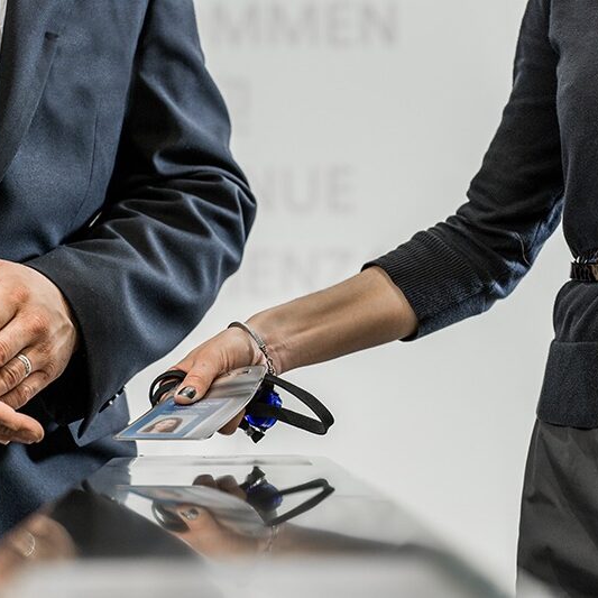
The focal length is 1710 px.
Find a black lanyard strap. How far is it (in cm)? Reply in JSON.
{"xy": [260, 407], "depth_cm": 140.5}
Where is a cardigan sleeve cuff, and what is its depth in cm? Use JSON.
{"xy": [433, 282], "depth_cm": 161.7}
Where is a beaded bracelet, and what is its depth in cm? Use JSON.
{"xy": [258, 343], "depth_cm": 156.3}
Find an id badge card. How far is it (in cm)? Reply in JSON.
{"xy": [198, 412], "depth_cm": 132.2}
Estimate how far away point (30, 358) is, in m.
1.39
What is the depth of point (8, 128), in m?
1.45
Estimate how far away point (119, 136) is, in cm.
158.2
